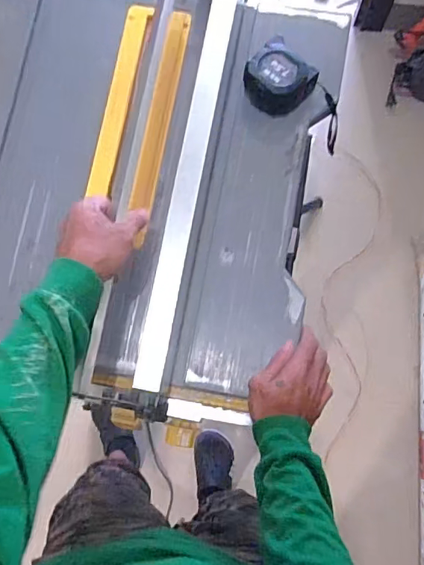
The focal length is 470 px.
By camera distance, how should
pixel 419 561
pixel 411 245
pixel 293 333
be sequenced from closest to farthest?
1. pixel 293 333
2. pixel 419 561
3. pixel 411 245

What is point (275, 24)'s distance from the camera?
0.703 metres

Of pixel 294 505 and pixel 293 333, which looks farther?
pixel 293 333

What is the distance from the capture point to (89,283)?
0.472m

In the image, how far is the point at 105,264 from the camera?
1.649ft

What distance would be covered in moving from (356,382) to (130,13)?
1122mm

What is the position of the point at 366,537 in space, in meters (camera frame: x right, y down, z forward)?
(0.489, 0.807, 1.430)

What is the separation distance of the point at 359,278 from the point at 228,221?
100.7 cm

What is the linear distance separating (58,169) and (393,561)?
1.438m

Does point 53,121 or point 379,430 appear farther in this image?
point 379,430

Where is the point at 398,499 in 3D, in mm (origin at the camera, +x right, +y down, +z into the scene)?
(575, 671, 1401)

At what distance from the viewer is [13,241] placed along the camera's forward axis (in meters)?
0.656

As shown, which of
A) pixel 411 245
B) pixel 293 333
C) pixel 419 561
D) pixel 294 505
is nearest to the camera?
pixel 294 505

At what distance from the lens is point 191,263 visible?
0.646 metres

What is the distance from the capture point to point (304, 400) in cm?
56.5

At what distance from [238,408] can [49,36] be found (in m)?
0.595

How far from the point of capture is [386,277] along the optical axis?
1513 mm

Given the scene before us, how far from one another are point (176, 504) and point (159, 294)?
3.515 ft

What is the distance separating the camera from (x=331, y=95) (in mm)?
672

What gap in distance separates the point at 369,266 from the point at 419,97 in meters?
0.560

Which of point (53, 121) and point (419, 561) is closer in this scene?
point (53, 121)

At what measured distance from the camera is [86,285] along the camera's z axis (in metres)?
0.469

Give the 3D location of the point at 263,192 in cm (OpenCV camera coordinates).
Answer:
(7.0, -11.8, 64.6)
